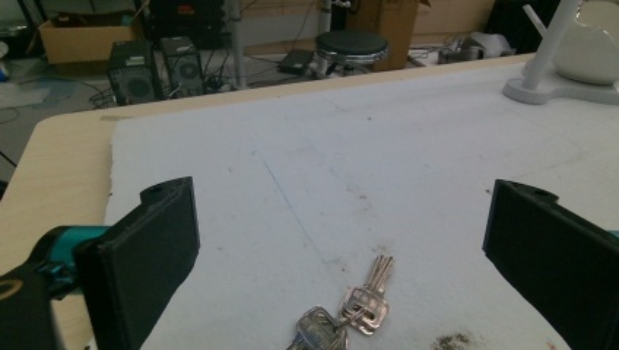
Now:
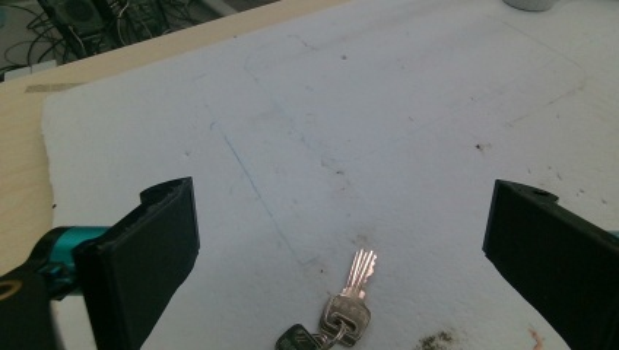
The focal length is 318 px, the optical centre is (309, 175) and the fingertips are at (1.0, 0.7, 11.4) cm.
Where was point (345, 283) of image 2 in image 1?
[365, 282]
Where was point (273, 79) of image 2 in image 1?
[309, 127]
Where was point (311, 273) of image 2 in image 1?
[333, 270]
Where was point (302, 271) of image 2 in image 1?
[325, 268]
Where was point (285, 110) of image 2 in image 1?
[317, 148]
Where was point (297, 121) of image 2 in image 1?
[327, 157]
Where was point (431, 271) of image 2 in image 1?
[447, 281]
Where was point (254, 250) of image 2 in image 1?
[282, 246]
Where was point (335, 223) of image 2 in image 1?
[357, 234]
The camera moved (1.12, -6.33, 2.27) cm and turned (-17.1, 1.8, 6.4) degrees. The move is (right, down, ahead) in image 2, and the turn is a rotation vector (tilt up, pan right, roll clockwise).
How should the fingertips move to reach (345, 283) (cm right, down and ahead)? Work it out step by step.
Match in image 1: (365, 282)
Lens distortion: small
Without the rotation = (365, 282) rotated by (17.1, -1.8, -6.4) degrees = (358, 177)
Shift in y = 177 - 283 = -106 px
Pixels from centre = 177 - 175 = 2 px
Depth = (focal length * move down - pixels from centre * move ahead) / shift = (318 * (-6.33) - 2 * 2.27) / (-106) = (-2012.94 - 4.54) / (-106) = -2017.48 / (-106) = 19.0 cm
Right of the camera = (x - centre x) * depth / focal length = (345 - 309) * 19.0 / 318 = 2.2 cm
Down from the camera = (y - centre y) * depth / focal length = (283 - 175) * 19.0 / 318 = 6.5 cm
Offset = (right, down, depth) - fingertips = (2.2, 6.5, 19.0) - (1.0, 0.7, 11.4) = (1.2, 5.8, 7.6) cm
If I closed now, would that point be between the fingertips? no
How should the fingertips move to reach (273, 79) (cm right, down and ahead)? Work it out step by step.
Match in image 1: (309, 127)
Lens distortion: small
Without the rotation = (309, 127) rotated by (17.1, -1.8, -6.4) degrees = (287, 23)
Shift in y = 23 - 79 = -56 px
Pixels from centre = 23 - 175 = -152 px
Depth = (focal length * move down - pixels from centre * move ahead) / shift = (318 * (-6.33) - (-152) * 2.27) / (-56) = (-2012.94 - (-345.04)) / (-56) = -1667.9 / (-56) = 29.8 cm
Right of the camera = (x - centre x) * depth / focal length = (273 - 309) * 29.8 / 318 = -3.4 cm
Down from the camera = (y - centre y) * depth / focal length = (79 - 175) * 29.8 / 318 = -9.0 cm
Offset = (right, down, depth) - fingertips = (-3.4, -9.0, 29.8) - (1.0, 0.7, 11.4) = (-4.4, -9.7, 18.4) cm
If I closed now, would that point be between the fingertips? no
